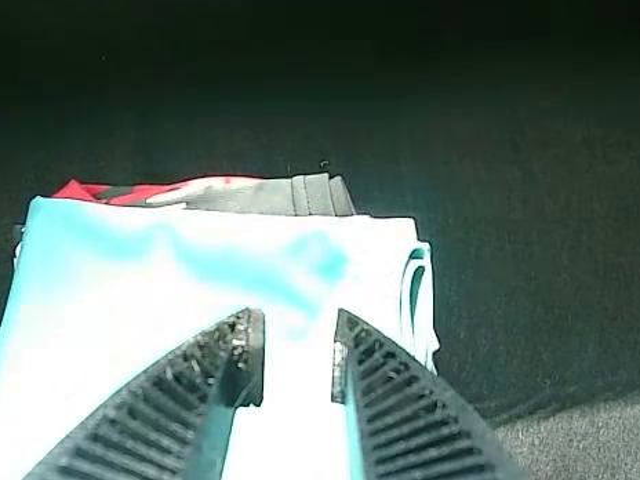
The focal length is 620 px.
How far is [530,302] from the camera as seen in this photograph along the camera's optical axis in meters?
0.368

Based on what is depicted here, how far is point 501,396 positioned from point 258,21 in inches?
10.26

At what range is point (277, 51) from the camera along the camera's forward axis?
38.1 cm

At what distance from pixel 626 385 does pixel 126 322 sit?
0.281 m

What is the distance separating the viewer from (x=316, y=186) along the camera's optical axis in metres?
0.300

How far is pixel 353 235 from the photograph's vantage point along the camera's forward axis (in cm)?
24.7

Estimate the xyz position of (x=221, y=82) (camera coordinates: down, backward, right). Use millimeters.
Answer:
(-94, -366, -58)

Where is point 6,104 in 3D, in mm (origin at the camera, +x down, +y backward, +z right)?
(-74, -333, -172)

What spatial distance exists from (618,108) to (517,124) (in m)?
0.076

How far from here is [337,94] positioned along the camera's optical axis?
381 mm

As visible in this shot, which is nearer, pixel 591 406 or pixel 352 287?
pixel 352 287

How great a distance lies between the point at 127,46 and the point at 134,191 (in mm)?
99

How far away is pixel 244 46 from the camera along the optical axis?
37.7 cm

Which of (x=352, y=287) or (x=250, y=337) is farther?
(x=352, y=287)

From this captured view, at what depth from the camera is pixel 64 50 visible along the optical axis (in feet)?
1.147

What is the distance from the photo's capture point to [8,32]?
34.5 cm

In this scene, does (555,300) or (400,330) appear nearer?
(400,330)
